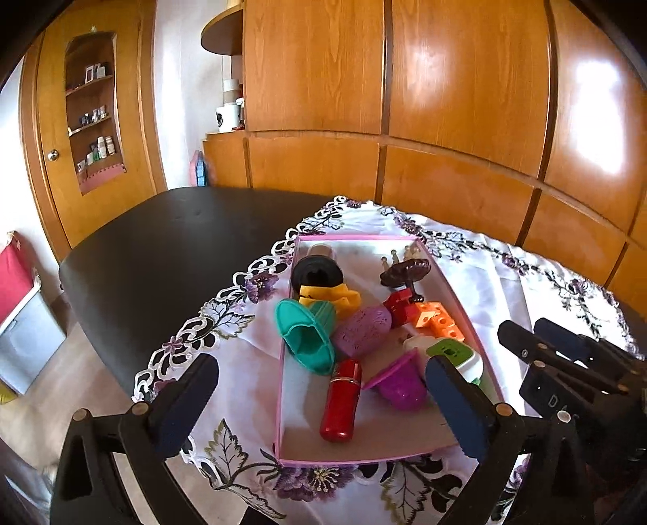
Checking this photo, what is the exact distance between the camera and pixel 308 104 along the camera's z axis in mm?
489

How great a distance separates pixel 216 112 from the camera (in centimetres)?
65.9

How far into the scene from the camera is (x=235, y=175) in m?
0.698

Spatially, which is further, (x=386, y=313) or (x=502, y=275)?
(x=502, y=275)

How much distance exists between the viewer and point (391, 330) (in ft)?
0.843

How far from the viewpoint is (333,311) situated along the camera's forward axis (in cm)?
24.6

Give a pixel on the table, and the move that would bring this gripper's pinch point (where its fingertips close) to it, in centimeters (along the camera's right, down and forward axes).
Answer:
[162, 250], offset (-31.0, -9.7, 28.0)

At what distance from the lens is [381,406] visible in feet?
0.630

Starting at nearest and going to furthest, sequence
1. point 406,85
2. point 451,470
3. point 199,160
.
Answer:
1. point 451,470
2. point 406,85
3. point 199,160

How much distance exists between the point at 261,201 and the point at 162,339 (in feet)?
1.410

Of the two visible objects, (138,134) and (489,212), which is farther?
(138,134)

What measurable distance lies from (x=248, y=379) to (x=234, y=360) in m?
0.028

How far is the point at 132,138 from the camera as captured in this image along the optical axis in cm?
113.1

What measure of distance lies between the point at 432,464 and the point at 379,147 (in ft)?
1.902

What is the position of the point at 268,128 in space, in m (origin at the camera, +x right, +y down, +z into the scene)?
(-0.142, -0.413, 0.563)

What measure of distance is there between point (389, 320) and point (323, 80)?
548mm

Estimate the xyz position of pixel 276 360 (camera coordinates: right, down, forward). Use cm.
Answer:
(-4.5, 7.6, 23.3)

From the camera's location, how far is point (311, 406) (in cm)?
19.4
